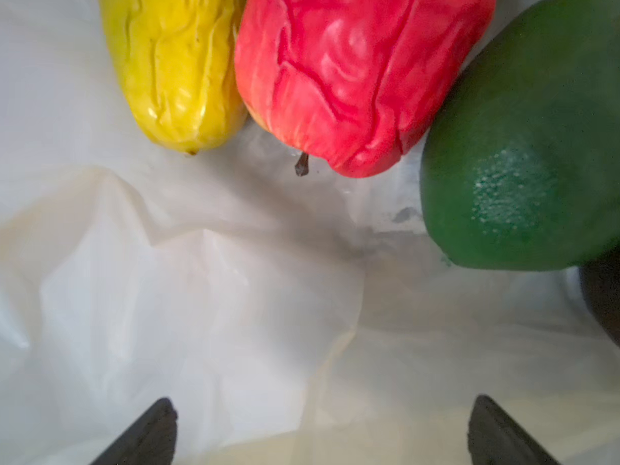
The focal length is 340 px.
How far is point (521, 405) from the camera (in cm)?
14.2
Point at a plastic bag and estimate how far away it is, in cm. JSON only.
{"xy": [78, 271], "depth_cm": 16.4}
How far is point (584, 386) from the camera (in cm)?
13.9
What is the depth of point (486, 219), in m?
0.089
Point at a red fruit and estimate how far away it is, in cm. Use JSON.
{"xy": [370, 6], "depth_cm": 7.4}
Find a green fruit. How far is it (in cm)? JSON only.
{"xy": [569, 139], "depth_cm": 7.8}
